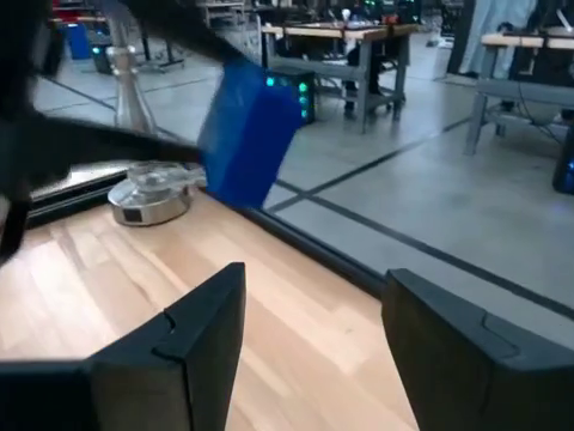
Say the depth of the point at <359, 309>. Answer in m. roughly 0.426 m
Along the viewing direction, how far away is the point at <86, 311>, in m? roughly 0.434 m
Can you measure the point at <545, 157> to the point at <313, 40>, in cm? roughly 220.2 cm
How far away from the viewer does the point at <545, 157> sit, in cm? roughly 287.5 cm
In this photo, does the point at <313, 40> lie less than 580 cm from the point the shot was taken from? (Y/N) Y
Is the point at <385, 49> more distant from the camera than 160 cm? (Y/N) Y
